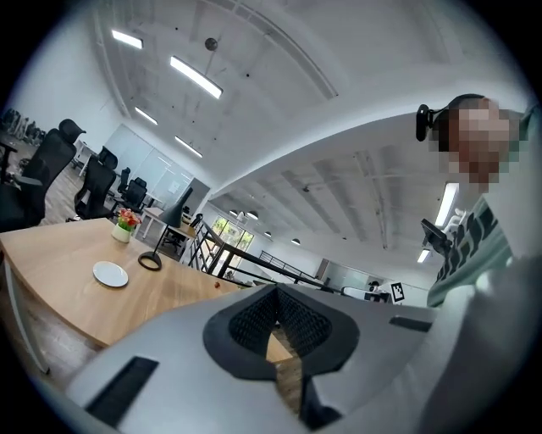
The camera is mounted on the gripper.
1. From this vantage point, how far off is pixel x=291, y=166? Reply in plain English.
Approximately 1.45 m.
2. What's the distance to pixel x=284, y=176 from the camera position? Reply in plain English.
4.28 m or so.
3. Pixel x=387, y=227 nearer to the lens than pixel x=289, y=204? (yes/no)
Yes
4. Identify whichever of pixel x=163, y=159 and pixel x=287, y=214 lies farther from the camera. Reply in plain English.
I'd go with pixel x=287, y=214.
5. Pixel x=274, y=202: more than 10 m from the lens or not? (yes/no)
No
